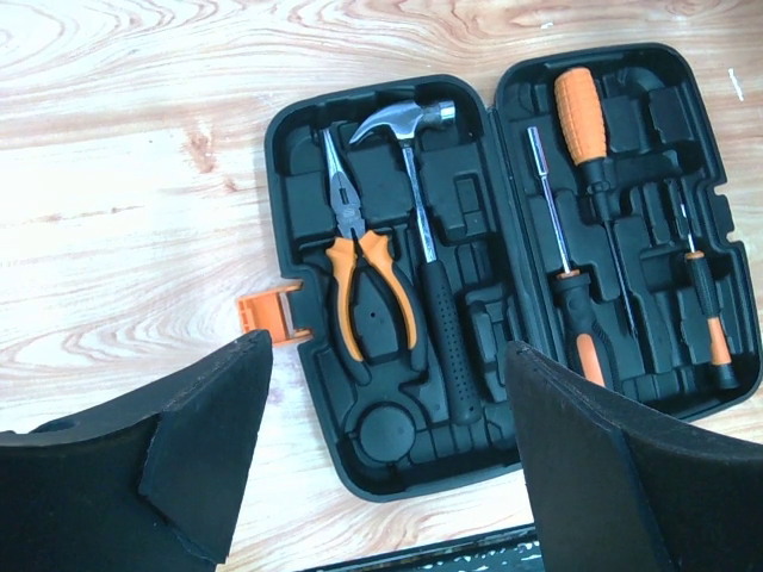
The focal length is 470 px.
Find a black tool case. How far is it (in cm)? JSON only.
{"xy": [396, 446], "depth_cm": 29.4}
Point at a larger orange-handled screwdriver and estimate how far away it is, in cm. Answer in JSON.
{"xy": [578, 106], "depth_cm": 30.8}
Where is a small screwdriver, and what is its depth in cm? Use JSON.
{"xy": [695, 259], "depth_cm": 31.4}
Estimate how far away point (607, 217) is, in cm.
30.9
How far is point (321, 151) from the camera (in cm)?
30.9
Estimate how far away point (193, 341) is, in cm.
30.2
